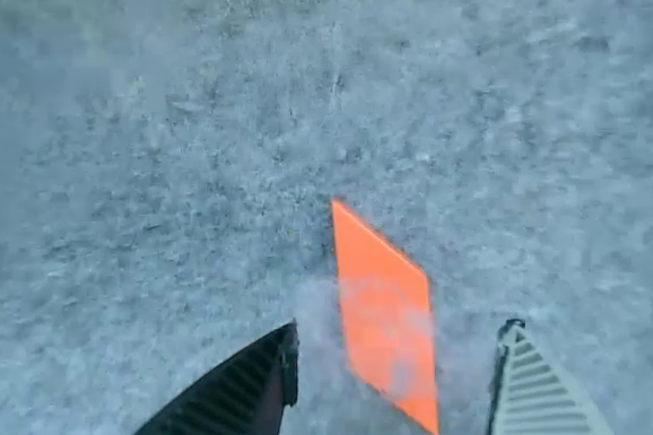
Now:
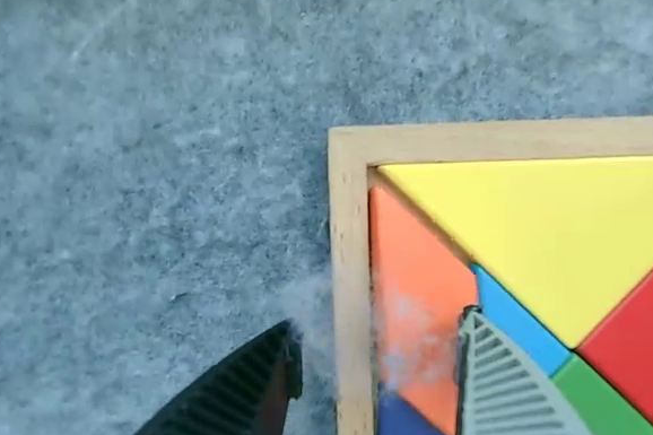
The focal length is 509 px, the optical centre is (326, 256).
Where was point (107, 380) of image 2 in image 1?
[459, 273]
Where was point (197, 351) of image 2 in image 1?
[547, 243]
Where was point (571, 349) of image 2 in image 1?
out of view
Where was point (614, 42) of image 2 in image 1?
out of view
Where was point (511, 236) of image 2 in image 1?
out of view
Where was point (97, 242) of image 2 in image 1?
[451, 141]
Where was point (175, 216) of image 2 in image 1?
[530, 108]
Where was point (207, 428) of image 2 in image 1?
on the gripper
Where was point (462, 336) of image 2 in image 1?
on the gripper
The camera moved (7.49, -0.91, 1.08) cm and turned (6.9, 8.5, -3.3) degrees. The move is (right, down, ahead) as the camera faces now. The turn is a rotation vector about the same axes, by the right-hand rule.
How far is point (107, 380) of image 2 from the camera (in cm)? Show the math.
Match in image 1: (459, 273)
Lens distortion: small
Without the rotation = (459, 273) rotated by (-6.9, -8.5, 3.3) degrees = (379, 339)
Shift in x = 379 - 107 = 272 px
Pixels from centre = 379 - 326 = 53 px
Depth = (focal length · move right - pixels from centre · move ahead) / shift = (509 · 7.49 - 53 · 1.08) / 272 = (3812.41 - 57.24) / 272 = 3755.17 / 272 = 13.8 cm
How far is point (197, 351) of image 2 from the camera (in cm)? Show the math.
Match in image 1: (547, 243)
Lens distortion: small
Without the rotation = (547, 243) rotated by (-6.9, -8.5, 3.3) degrees = (462, 314)
Shift in x = 462 - 197 = 265 px
Pixels from centre = 462 - 326 = 136 px
Depth = (focal length · move right - pixels from centre · move ahead) / shift = (509 · 7.49 - 136 · 1.08) / 265 = (3812.41 - 146.88) / 265 = 3665.53 / 265 = 13.8 cm
